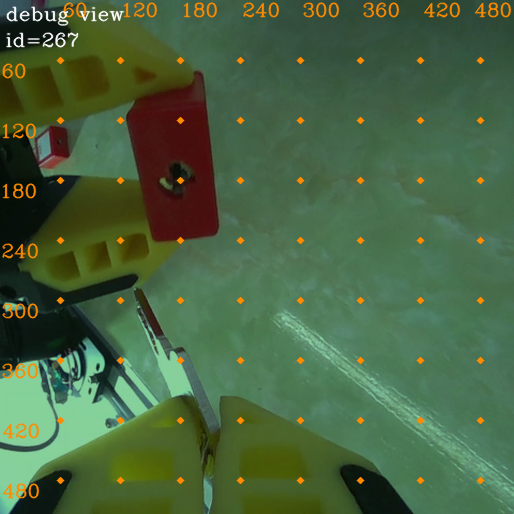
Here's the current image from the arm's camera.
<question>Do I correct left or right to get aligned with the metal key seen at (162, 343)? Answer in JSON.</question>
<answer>{"result": "left"}</answer>
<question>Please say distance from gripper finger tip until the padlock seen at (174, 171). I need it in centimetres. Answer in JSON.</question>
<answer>{"result_cm": 6.3}</answer>
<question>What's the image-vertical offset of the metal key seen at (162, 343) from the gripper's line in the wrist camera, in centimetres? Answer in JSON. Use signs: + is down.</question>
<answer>{"down_cm": -1.3}</answer>
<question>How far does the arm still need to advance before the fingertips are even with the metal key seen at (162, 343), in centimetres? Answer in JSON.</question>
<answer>{"result_cm": 1.2}</answer>
